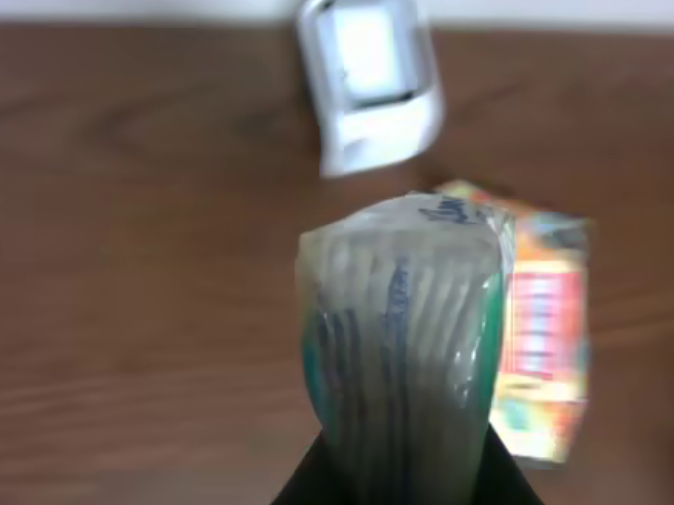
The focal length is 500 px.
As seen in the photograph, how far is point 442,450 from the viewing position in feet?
0.22

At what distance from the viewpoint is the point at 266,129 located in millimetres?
432

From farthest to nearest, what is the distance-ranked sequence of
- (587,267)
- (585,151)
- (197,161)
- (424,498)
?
(585,151) > (587,267) > (197,161) > (424,498)

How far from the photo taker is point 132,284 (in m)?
0.37

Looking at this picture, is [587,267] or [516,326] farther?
[587,267]

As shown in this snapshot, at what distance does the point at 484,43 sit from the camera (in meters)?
0.51

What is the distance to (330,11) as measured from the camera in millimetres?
370

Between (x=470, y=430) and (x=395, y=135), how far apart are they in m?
0.34

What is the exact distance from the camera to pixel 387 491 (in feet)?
0.22

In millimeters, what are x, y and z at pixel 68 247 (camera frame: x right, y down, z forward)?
(-188, -3, 374)

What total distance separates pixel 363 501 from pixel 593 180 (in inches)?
19.82

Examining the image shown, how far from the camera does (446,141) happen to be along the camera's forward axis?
464 mm

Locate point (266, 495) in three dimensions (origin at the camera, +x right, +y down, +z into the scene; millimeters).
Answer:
(-47, 167, 348)

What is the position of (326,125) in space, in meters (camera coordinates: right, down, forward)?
(-0.007, -0.095, 0.375)

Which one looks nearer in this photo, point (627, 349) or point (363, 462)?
point (363, 462)

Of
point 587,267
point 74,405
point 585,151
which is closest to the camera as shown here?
point 74,405

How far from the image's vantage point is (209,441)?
352mm

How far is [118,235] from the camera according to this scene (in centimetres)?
38.3

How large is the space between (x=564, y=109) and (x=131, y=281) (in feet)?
1.46

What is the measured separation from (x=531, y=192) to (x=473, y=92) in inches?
4.58

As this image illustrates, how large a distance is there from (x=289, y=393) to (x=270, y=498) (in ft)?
0.23

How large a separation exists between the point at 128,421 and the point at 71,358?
0.06 metres

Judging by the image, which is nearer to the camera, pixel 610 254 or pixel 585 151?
pixel 610 254
